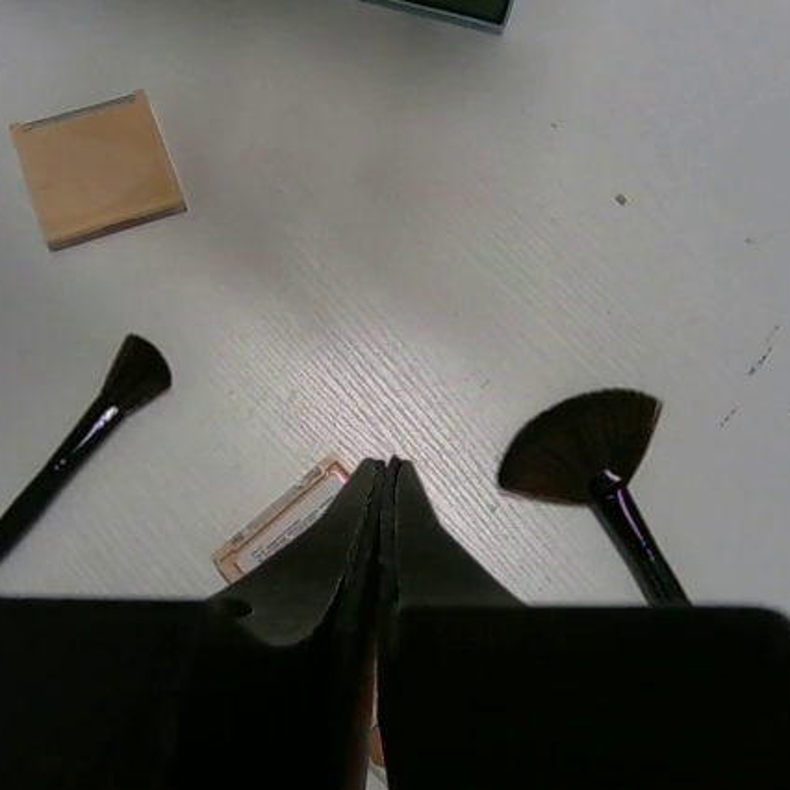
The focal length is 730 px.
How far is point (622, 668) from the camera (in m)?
0.03
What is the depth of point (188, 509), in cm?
32.7
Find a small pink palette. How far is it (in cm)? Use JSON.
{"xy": [277, 522], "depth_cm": 32.5}
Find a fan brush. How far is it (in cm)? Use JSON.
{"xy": [581, 447], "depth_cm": 33.9}
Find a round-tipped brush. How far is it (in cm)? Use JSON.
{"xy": [101, 416], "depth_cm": 33.0}
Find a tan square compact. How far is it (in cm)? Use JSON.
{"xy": [97, 169], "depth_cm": 35.5}
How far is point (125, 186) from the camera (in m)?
0.35
